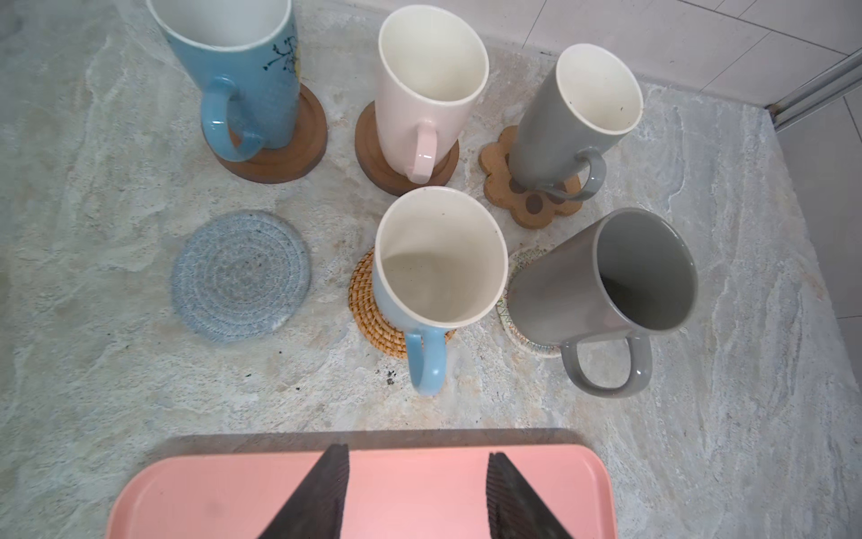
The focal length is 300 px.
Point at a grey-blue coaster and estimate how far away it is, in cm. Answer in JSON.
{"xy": [240, 277], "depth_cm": 25.4}
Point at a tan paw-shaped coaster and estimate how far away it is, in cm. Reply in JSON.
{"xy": [534, 206], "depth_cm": 33.3}
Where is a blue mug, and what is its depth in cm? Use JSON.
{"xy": [240, 77], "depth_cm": 19.4}
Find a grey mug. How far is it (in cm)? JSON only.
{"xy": [597, 302], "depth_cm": 19.3}
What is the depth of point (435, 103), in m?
0.20
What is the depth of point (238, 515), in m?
0.22
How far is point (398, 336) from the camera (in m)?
0.27
